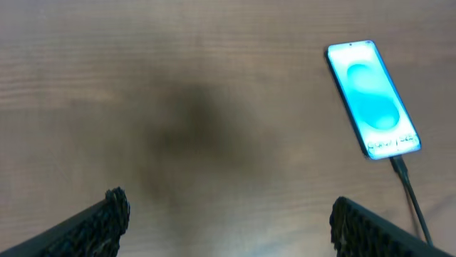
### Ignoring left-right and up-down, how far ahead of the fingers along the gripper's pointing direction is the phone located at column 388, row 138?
0.18 metres forward.

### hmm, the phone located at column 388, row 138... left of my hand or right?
Confirmed: right.

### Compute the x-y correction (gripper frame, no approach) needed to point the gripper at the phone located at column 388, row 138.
It's 0.20 metres right and 0.06 metres down in the gripper's frame.

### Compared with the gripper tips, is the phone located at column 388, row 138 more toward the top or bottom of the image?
The phone located at column 388, row 138 is nearer the top of the image than the gripper tips.

